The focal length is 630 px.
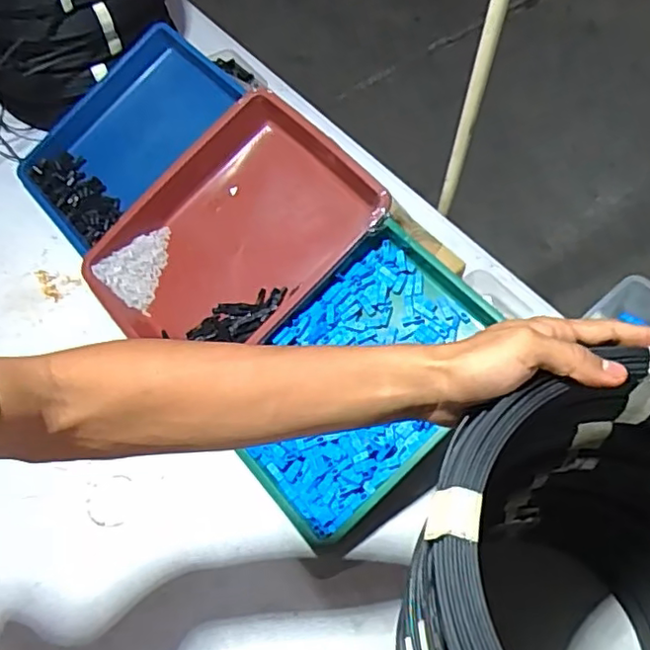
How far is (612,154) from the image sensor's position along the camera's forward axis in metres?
2.056

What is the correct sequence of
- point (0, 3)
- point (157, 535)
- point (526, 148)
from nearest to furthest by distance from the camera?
1. point (157, 535)
2. point (0, 3)
3. point (526, 148)

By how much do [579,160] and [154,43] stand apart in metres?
1.592

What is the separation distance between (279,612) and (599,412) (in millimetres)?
406

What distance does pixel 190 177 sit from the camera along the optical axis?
0.838m

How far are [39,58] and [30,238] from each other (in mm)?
248

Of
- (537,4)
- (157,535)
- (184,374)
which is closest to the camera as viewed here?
(184,374)

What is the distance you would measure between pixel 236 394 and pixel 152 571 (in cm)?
39.2

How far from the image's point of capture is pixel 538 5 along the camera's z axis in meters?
2.356

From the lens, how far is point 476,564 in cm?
31.8

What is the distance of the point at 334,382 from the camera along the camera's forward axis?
0.380 meters

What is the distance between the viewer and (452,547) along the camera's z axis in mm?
322

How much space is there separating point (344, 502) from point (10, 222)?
2.034 feet

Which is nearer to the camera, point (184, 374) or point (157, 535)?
point (184, 374)

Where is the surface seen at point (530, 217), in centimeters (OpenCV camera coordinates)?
(68.4, -35.6, 208.1)

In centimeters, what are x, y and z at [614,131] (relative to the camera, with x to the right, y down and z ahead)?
(95.5, -63.6, 206.3)

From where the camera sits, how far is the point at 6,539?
679mm

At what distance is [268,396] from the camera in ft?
1.237

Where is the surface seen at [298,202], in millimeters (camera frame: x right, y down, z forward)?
(-34, -159, 812)

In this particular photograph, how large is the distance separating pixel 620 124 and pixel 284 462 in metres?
1.885

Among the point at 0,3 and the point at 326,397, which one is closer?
the point at 326,397

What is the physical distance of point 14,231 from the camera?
2.914 feet

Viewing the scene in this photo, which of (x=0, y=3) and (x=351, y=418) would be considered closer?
(x=351, y=418)
